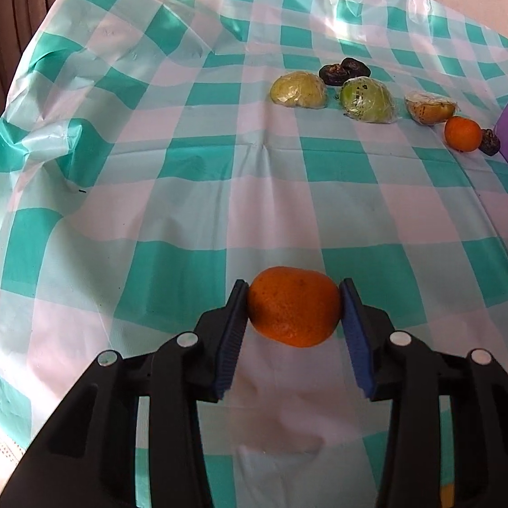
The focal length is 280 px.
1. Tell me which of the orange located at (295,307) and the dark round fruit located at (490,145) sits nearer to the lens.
Out of the orange located at (295,307) and the dark round fruit located at (490,145), closest to the camera is the orange.
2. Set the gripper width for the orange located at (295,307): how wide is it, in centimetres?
From the image, the width of the orange located at (295,307) is estimated at 3.7 cm.
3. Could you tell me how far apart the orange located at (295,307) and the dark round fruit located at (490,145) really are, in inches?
Taking depth into account, the orange located at (295,307) and the dark round fruit located at (490,145) are 12.6 in apart.
